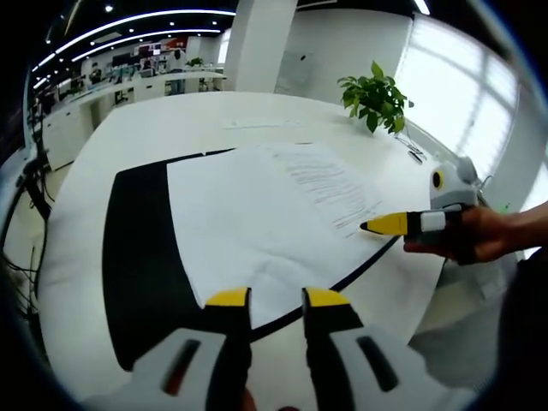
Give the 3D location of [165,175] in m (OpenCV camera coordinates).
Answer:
(-0.185, -0.049, 0.260)

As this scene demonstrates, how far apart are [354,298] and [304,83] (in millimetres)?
3408

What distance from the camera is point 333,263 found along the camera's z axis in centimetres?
20.0

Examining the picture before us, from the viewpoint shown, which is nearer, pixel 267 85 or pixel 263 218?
pixel 263 218

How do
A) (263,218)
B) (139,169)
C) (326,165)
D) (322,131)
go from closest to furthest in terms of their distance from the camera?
1. (263,218)
2. (139,169)
3. (326,165)
4. (322,131)

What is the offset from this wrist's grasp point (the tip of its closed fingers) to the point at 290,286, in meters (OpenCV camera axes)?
(0.011, 0.025, 0.057)

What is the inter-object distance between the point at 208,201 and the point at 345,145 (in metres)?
0.47

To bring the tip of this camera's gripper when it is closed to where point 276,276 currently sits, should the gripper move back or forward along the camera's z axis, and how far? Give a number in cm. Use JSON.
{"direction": "forward", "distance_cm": 6.2}

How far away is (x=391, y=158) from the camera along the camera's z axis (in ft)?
1.95

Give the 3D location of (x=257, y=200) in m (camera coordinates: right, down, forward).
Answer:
(-0.027, -0.007, 0.255)

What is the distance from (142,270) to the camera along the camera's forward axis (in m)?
0.15

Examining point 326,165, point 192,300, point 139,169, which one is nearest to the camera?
point 192,300

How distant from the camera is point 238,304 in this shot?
0.10 m

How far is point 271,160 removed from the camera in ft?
1.11

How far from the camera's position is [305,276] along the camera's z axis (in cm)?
18.3

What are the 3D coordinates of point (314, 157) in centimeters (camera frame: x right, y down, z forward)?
(8.7, -10.9, 39.0)

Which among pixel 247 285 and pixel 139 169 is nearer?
pixel 247 285

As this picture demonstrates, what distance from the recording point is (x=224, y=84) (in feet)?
8.04

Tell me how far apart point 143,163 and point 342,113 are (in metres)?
1.19

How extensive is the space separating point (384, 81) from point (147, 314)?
104.9cm

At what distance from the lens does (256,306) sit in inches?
5.94

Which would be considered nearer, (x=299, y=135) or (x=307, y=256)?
(x=307, y=256)

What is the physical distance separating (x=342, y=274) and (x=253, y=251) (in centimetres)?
10.6

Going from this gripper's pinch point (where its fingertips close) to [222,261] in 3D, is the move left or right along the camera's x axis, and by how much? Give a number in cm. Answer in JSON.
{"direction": "left", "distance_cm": 6.1}

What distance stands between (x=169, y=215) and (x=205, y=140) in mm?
228

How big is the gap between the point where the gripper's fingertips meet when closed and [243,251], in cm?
8.8

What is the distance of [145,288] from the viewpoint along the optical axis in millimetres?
135
